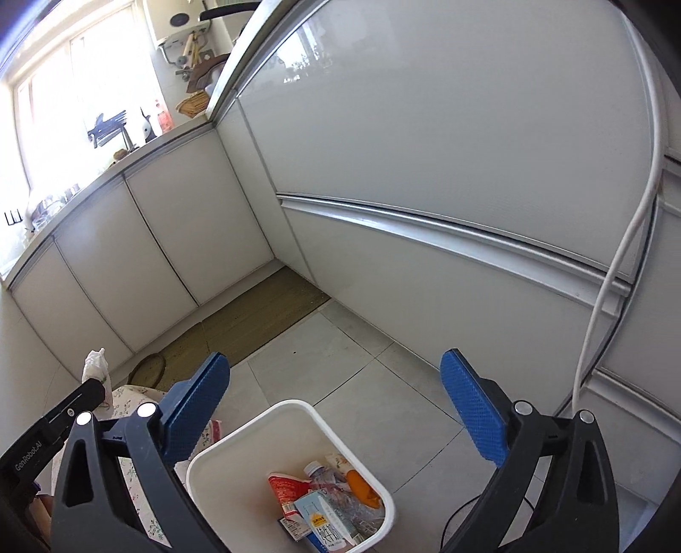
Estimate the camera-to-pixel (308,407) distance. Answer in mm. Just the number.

306

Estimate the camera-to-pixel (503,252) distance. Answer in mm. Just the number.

224

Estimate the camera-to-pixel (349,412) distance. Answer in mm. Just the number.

556

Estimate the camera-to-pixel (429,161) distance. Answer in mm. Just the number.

239

